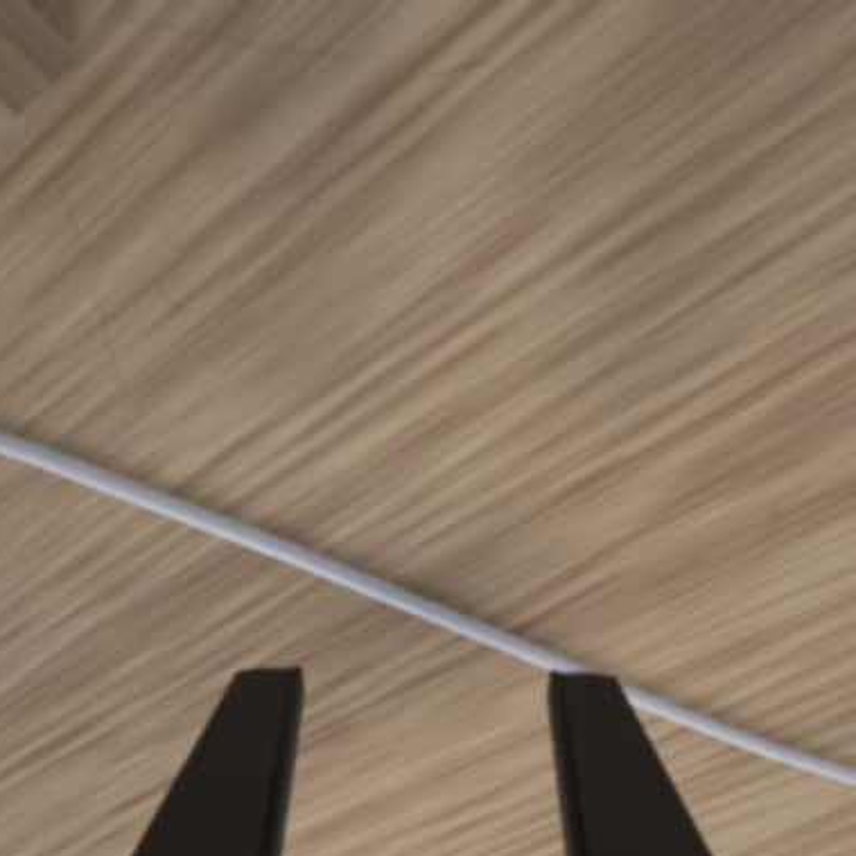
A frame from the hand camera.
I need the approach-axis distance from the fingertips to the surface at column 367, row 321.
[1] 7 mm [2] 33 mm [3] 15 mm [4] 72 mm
[2] 33 mm
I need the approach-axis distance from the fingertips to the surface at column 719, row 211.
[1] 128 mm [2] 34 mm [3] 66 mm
[2] 34 mm
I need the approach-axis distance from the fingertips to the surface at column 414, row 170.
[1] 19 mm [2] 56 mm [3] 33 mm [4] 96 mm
[3] 33 mm
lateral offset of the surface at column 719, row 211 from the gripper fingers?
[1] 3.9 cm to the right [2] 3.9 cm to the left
[1] 3.9 cm to the right
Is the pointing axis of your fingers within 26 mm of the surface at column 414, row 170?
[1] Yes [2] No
[2] No
